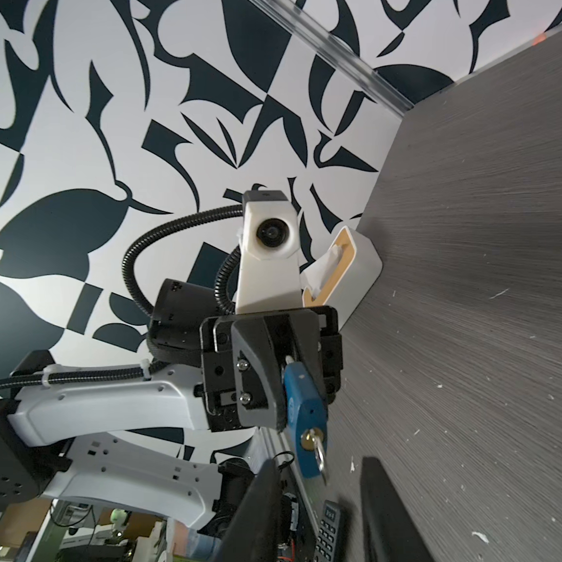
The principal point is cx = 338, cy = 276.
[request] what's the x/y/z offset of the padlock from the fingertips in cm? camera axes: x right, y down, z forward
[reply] (-0.6, 0.4, 4.6)
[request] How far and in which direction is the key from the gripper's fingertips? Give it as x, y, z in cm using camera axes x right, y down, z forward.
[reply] (0.0, 1.7, 4.7)
